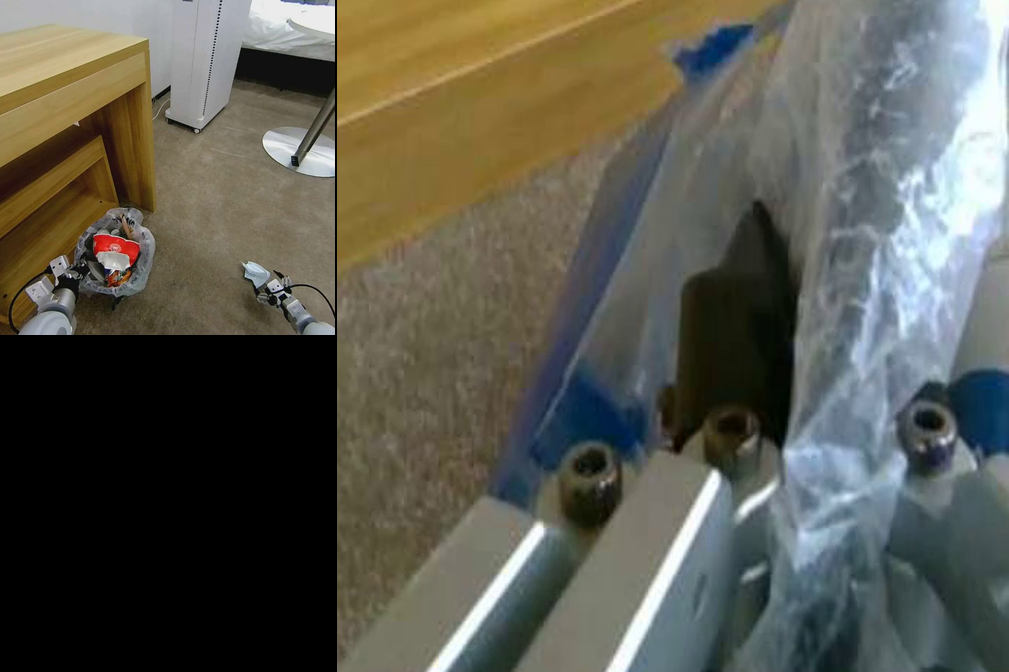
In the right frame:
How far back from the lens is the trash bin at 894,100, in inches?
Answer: Around 4.1 inches.
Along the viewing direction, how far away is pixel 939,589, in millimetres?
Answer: 100 millimetres.
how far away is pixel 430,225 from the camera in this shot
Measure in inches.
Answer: Maybe 13.1 inches.
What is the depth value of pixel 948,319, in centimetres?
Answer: Depth: 10.8 centimetres.
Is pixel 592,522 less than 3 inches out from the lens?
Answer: no
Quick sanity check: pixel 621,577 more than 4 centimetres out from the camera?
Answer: yes
